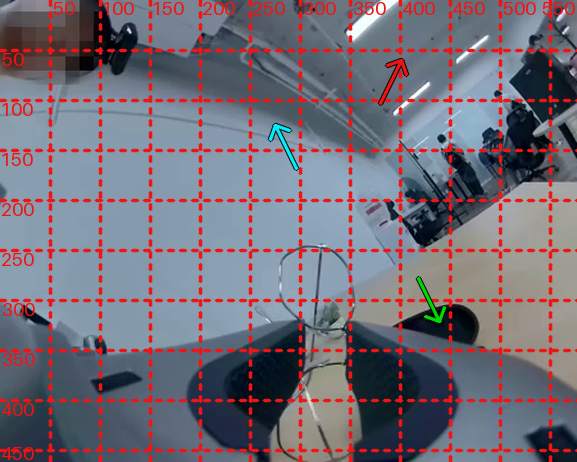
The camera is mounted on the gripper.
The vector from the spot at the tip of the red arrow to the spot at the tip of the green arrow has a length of 5.49m.
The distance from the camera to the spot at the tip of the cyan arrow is 2.01m.
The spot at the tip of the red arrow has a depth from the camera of 3.05m.
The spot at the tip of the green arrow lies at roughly 0.22m from the camera.
